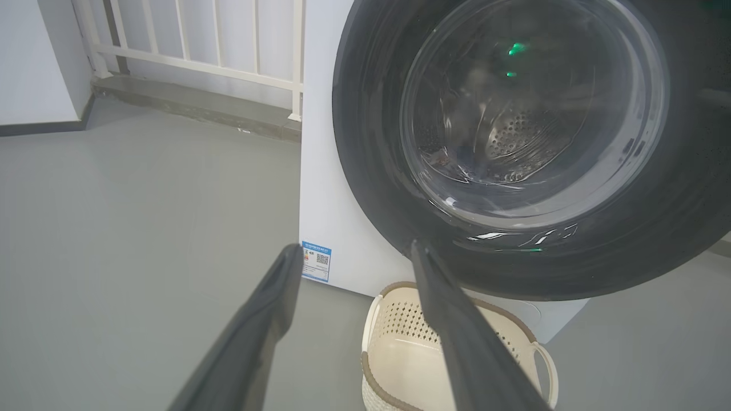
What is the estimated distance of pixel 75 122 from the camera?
109.6 centimetres

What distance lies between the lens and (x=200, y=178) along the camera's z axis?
3.059 feet

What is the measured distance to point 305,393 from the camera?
0.456m

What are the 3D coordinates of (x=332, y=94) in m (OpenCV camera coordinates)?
(-0.044, -0.146, 0.380)

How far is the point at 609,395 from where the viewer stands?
1.663ft

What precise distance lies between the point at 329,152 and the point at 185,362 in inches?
17.18

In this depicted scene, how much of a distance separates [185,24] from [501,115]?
1.402 m

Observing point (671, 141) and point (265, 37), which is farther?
point (265, 37)

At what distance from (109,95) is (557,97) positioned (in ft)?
6.276

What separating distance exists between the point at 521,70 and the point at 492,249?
25.7 centimetres

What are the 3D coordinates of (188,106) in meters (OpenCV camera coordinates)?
(-0.828, -0.442, 1.280)

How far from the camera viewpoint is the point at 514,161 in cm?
42.5

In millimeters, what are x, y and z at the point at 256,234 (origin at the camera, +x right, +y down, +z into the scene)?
(-292, 93, 747)

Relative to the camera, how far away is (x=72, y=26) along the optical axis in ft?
4.008

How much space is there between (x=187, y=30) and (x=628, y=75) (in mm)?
1515

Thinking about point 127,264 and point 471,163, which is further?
point 127,264

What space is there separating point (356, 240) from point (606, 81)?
44.2 centimetres

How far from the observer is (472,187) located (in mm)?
452

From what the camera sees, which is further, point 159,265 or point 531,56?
point 159,265

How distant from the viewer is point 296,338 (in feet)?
1.739

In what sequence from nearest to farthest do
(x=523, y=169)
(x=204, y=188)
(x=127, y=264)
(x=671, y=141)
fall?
1. (x=671, y=141)
2. (x=523, y=169)
3. (x=127, y=264)
4. (x=204, y=188)

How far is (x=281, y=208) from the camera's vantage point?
2.803 feet

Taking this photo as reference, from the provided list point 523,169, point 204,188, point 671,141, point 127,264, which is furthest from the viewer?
point 204,188
